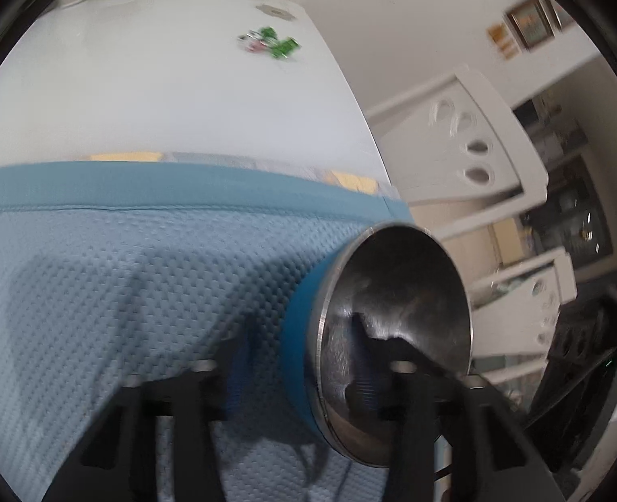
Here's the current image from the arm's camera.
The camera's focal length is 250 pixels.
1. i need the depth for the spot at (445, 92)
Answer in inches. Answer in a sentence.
The distance from the camera to the spot at (445, 92) is 15.8 inches.
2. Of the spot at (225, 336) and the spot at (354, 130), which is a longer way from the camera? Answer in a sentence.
Seen from the camera, of the spot at (225, 336) and the spot at (354, 130) the further one is the spot at (354, 130).
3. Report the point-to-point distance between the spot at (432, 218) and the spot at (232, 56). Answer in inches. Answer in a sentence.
The spot at (432, 218) and the spot at (232, 56) sit about 16.6 inches from each other.
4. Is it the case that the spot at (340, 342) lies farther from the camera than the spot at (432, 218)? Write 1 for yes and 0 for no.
0
